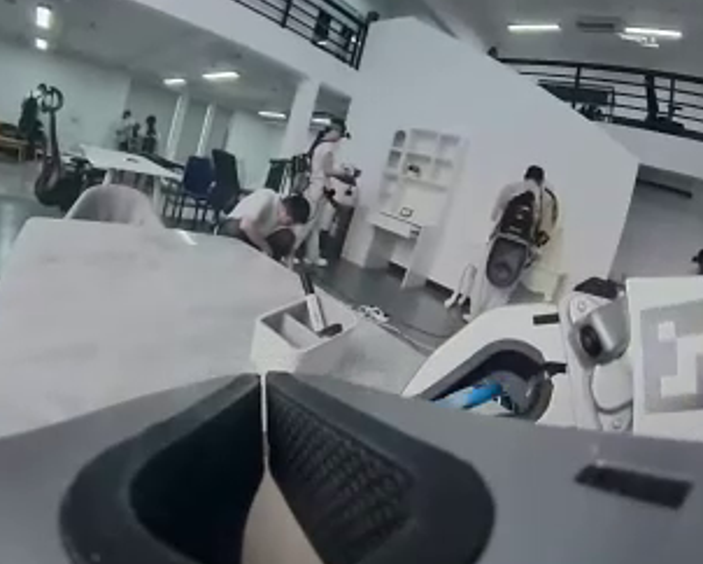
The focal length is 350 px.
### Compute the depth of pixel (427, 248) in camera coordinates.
412.2 cm

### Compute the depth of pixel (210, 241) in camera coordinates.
94.1 cm

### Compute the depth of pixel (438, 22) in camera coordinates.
572.7 cm

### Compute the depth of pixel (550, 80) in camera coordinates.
470.9 cm

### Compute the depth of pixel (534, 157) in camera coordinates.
356.3 cm

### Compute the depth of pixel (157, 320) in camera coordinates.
48.7 cm

